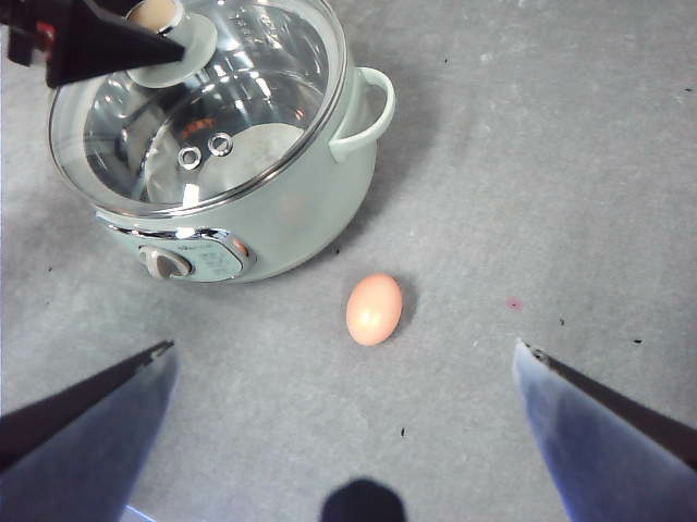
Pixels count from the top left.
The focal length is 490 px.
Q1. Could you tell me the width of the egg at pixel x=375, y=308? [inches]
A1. 1.7 inches

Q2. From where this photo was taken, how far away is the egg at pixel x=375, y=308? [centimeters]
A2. 37.8 centimeters from the camera.

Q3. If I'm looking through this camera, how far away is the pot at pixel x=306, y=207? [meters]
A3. It's roughly 0.367 meters from the lens.

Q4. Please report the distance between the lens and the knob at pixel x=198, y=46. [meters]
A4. Its depth is about 0.342 meters.

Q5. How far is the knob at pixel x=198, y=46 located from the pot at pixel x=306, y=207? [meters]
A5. It comes to 0.133 meters.

